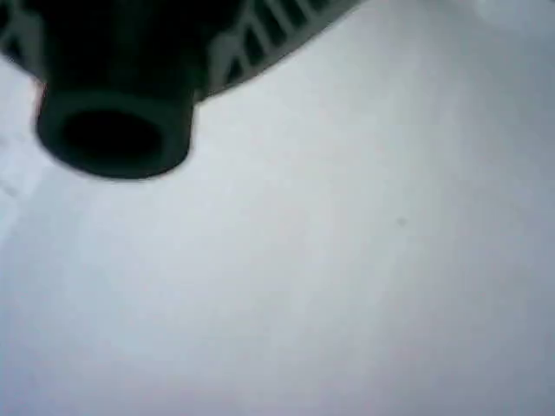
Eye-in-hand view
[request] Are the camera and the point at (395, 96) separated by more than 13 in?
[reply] nope
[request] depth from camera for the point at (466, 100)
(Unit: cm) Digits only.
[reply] 15
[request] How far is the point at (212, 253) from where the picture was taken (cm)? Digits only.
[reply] 14
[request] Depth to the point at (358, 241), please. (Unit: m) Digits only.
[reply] 0.14
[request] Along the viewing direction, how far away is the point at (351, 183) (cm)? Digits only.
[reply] 14
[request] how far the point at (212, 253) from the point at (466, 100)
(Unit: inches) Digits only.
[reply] 4
